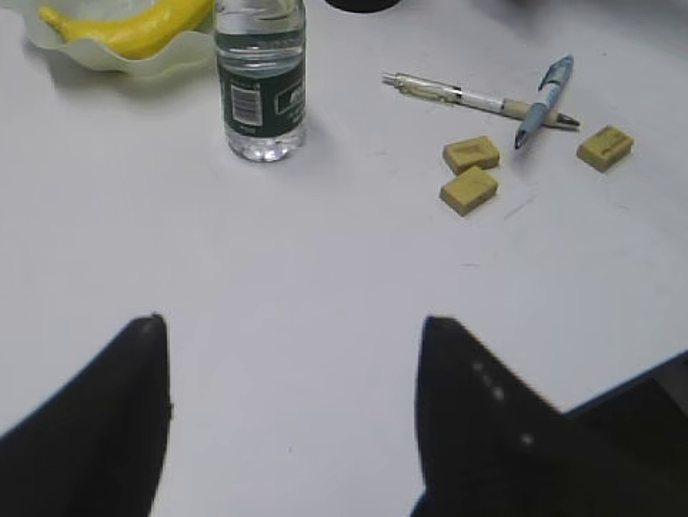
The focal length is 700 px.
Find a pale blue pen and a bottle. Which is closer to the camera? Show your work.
Pale blue pen: at (558, 72), depth ≈ 52.5 cm
Bottle: at (257, 3), depth ≈ 40.9 cm
Compare the depths: 40.9 < 52.5
Closer: bottle
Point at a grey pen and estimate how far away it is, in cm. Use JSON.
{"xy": [413, 86], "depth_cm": 53.5}
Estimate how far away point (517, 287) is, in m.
0.415
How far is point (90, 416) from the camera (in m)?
0.085
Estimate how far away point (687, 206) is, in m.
0.454
